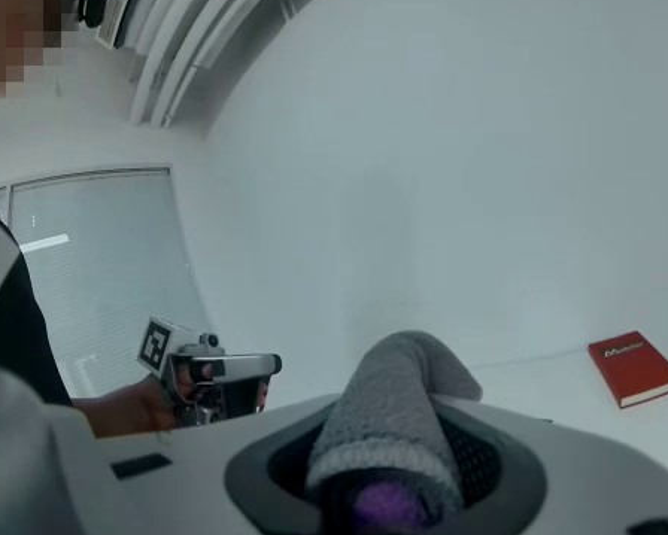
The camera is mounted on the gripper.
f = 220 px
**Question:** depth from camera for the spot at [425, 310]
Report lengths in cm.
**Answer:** 73.5 cm.

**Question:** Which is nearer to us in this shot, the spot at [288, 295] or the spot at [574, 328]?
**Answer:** The spot at [574, 328].

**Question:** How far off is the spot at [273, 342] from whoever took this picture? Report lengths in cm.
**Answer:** 120.2 cm.

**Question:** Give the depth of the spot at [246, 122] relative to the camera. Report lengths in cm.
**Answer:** 124.1 cm.

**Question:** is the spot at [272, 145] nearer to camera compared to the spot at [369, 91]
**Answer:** Nope.

